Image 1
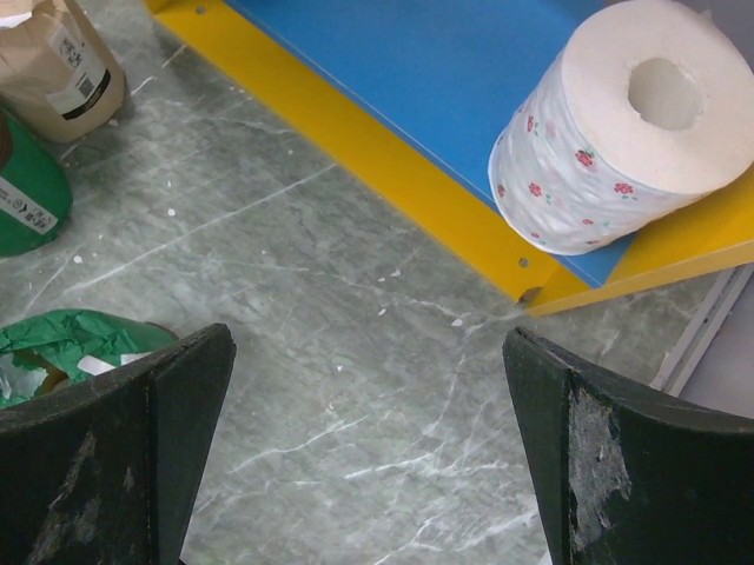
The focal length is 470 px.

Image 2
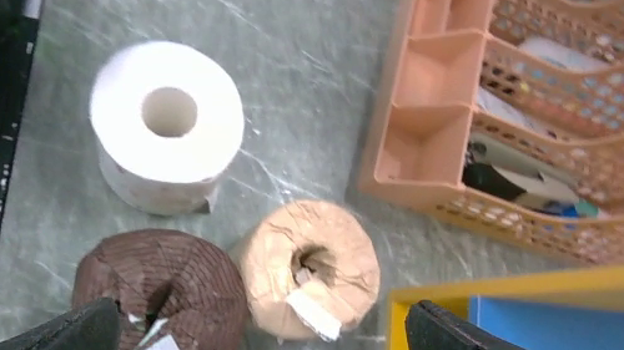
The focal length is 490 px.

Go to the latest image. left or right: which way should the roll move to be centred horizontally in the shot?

right

